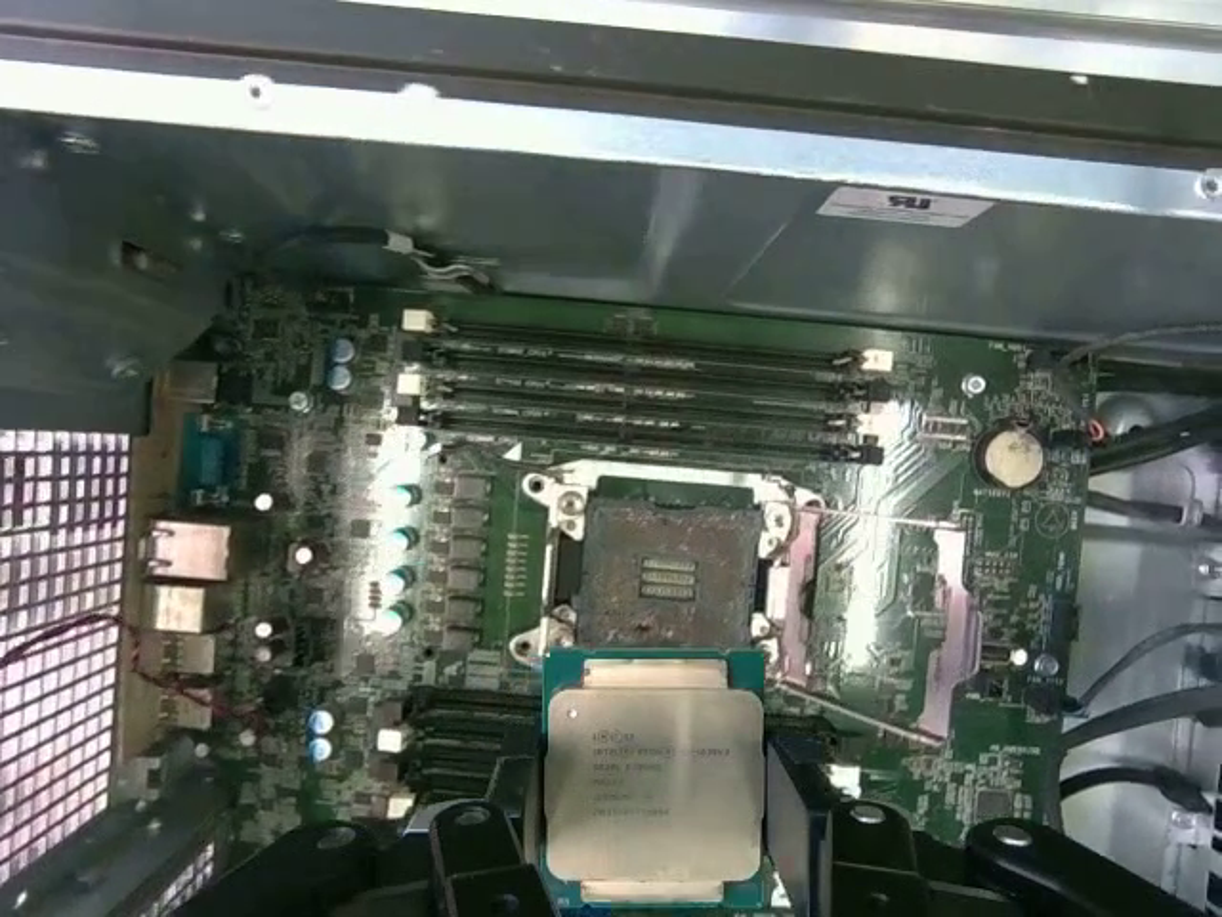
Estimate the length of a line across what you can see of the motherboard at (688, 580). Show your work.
Actual size ≈ 30.4 cm
Edge pixels: (156, 560), (1074, 595)
Size in pixels = √((1074 - 156)² + (595 - 560)²) = 919 px
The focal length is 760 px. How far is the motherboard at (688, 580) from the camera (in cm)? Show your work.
Distance from the camera = focal length × actual size / size in pixels = 760 × 30.4 / 919 = 25.1 cm
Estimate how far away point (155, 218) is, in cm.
17.3
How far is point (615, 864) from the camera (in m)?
0.149
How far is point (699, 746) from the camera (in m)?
0.149
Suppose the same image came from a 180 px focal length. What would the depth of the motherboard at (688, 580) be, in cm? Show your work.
Distance from the camera = focal length × actual size / size in pixels = 180 × 30.4 / 919 = 6.0 cm
